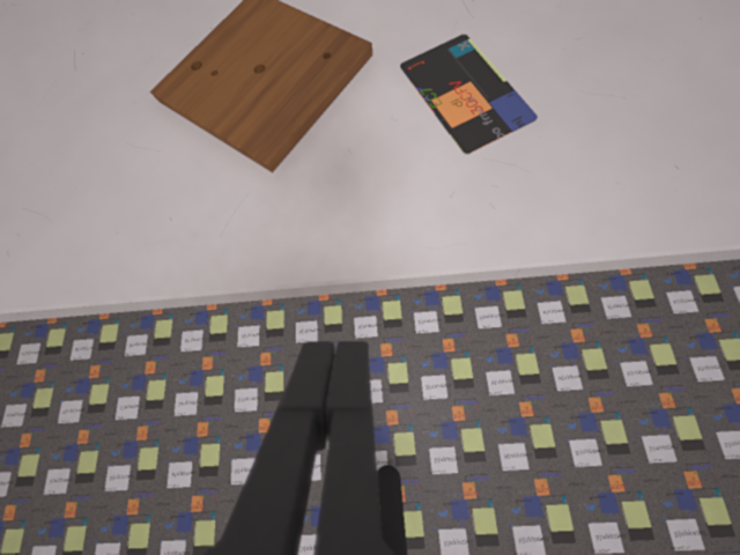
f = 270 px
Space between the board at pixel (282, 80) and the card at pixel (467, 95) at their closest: 0.02 m
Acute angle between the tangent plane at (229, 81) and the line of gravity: 90 deg
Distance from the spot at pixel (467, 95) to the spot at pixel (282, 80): 0.12 m
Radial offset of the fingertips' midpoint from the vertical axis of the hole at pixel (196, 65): 0.23 m
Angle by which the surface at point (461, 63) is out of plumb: 90 deg
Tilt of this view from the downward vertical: 15 deg
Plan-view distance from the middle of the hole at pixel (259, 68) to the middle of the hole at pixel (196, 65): 0.05 m
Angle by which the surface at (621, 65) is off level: 0 deg
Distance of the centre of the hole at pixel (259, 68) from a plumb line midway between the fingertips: 0.20 m
